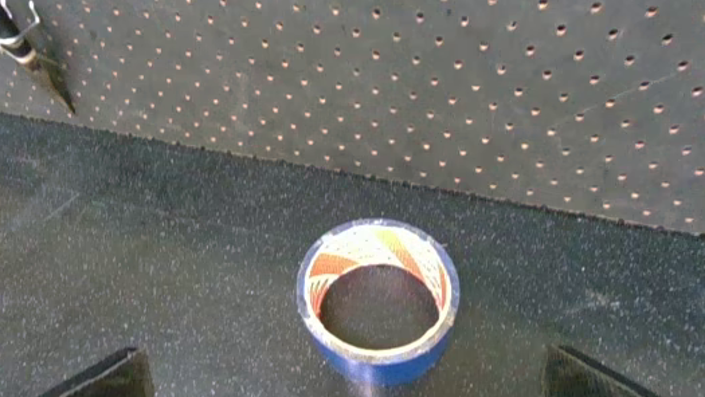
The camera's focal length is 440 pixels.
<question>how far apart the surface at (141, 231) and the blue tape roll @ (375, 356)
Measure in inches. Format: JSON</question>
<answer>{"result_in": 8.7}</answer>
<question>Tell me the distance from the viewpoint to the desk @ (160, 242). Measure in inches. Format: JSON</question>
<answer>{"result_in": 13.1}</answer>
